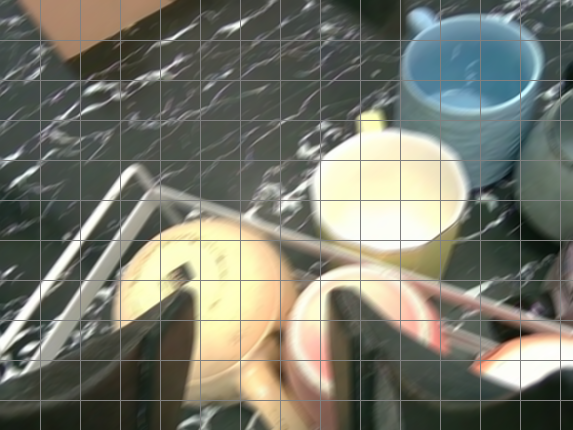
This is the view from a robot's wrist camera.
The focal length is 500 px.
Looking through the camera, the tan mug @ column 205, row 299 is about 0.237 m away.
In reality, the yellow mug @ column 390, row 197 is 0.084 m wide.
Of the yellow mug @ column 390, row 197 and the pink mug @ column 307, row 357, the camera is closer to the pink mug.
